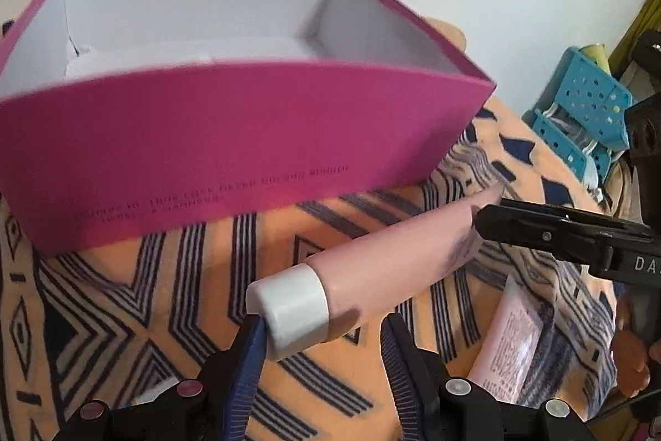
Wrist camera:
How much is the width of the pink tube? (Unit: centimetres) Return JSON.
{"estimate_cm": 3.4}

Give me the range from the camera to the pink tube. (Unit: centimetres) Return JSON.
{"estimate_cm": 13.0}

